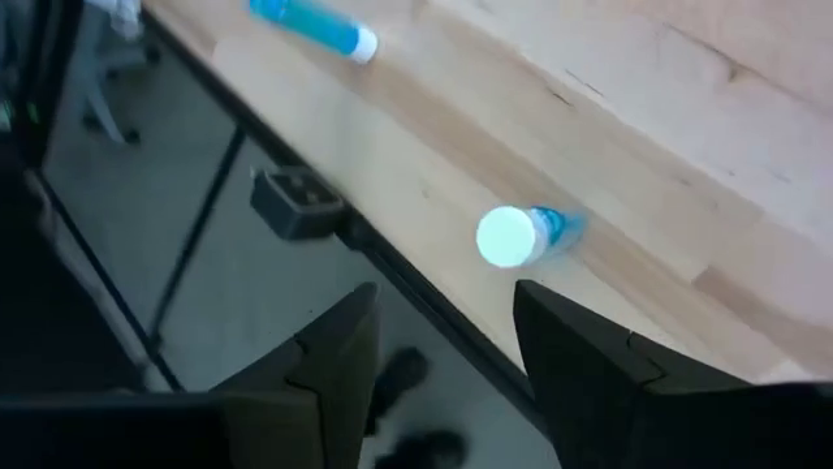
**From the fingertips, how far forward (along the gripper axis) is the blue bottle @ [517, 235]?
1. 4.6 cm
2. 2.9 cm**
1

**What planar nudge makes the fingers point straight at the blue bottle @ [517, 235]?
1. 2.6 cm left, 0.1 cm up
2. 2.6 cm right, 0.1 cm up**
2

